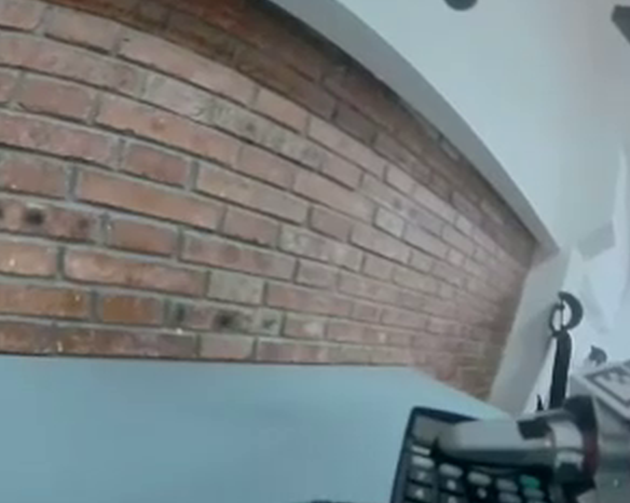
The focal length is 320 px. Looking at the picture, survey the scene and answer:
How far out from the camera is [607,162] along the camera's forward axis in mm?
1367

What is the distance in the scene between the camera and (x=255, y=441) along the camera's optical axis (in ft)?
1.18

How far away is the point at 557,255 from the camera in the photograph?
4.701ft

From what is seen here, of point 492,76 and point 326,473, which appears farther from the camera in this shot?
point 492,76

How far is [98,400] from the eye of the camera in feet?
1.14

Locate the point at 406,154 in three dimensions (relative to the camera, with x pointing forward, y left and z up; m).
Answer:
(0.842, -0.228, 0.253)

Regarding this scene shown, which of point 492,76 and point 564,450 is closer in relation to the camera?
point 564,450

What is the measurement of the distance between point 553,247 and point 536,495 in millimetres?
1588

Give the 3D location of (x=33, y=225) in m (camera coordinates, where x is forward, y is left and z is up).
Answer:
(0.403, 0.398, 0.061)

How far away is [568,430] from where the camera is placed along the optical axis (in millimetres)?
174

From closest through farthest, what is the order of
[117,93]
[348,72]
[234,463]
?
[234,463]
[117,93]
[348,72]

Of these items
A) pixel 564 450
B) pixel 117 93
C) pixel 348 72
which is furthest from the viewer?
pixel 348 72

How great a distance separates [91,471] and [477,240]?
4.019 feet

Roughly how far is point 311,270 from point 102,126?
45.8 centimetres

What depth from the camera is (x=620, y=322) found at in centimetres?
389.0

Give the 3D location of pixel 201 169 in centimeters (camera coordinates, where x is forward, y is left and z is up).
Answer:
(54.8, 18.5, 14.0)

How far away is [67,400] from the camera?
1.066 ft

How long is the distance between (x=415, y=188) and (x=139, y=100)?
0.66 meters

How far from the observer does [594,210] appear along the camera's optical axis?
135.2 centimetres

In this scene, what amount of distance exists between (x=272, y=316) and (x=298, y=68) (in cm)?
48.9

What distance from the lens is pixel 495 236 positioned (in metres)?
1.21

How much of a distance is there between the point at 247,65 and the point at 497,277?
1200 mm
